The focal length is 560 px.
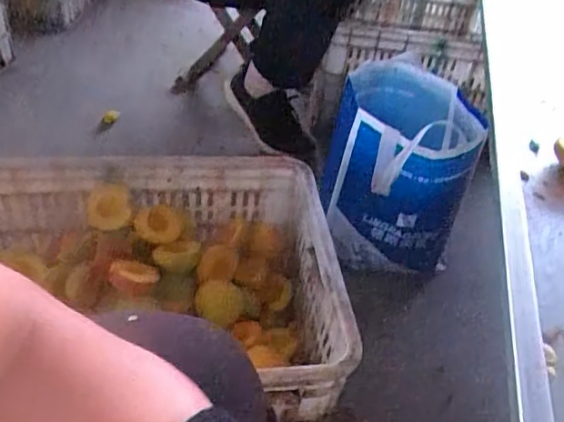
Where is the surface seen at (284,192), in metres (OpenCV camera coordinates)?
(0.003, -0.028, 0.842)

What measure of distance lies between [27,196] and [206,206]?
25.2 cm

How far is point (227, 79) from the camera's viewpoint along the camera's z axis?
4.447ft

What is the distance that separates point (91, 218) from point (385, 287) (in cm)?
54.6

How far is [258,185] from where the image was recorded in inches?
32.95

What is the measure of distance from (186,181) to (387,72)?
49.2 cm

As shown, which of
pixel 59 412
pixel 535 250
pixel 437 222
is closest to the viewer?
pixel 59 412

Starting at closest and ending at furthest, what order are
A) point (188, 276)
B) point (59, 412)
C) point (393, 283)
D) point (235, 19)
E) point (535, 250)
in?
point (59, 412) < point (535, 250) < point (188, 276) < point (393, 283) < point (235, 19)

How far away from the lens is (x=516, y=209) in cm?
49.6

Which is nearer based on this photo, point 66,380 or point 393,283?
point 66,380

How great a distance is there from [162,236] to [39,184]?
18.2 centimetres

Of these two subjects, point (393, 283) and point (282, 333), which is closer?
point (282, 333)

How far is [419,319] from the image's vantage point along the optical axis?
1014 mm

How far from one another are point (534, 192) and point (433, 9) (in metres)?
1.11

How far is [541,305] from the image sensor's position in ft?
1.58

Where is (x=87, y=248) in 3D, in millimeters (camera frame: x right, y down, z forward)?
(-275, 54, 792)

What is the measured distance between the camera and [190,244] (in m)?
0.81

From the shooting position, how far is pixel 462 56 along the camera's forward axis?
1310 millimetres

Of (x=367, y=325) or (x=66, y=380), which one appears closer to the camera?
(x=66, y=380)

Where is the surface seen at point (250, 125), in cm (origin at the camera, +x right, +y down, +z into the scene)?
(-8.2, -22.2, 145.9)

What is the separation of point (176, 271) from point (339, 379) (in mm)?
304

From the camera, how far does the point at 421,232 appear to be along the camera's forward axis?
0.96 meters

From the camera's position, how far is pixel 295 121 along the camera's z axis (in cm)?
137.8
